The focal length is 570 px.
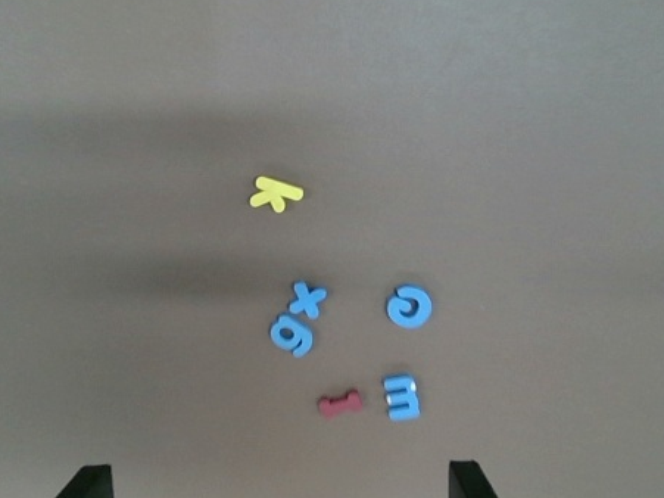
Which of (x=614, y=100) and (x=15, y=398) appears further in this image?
(x=15, y=398)

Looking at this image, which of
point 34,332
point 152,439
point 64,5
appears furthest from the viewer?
point 152,439

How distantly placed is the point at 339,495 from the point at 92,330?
24.5cm

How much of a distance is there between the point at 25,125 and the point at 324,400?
0.966ft

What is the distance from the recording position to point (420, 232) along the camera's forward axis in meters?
0.41

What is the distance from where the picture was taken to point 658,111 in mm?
386

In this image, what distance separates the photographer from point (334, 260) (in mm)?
416

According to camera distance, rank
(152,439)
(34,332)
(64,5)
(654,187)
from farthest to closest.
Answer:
1. (152,439)
2. (34,332)
3. (654,187)
4. (64,5)

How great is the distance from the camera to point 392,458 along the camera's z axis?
466 millimetres

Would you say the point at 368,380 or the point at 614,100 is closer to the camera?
the point at 614,100

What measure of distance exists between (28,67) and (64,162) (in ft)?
0.21

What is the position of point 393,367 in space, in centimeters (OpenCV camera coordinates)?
(4.8, 9.2, 44.1)

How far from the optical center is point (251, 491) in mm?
475

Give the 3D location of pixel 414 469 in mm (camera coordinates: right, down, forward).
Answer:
(68, 183, 469)

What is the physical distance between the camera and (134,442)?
46.1 centimetres

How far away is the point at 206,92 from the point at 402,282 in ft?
0.63

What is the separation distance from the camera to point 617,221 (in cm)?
40.8

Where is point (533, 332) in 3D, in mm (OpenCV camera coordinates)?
(153, 63, 433)

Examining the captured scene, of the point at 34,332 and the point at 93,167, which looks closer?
the point at 93,167

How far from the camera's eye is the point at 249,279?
420mm

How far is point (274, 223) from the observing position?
0.41 m

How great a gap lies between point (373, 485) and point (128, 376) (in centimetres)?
22.1

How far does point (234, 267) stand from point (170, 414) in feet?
0.46
